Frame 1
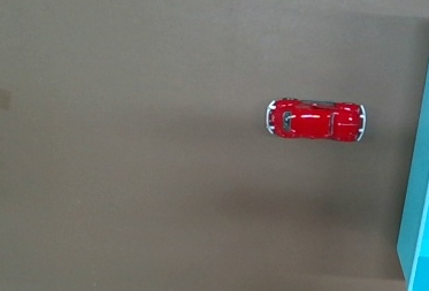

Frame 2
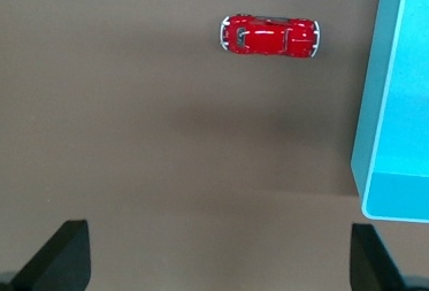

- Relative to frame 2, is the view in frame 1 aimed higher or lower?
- Higher.
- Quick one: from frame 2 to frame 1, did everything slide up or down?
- Down.
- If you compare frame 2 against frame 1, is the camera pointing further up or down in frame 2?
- Down.
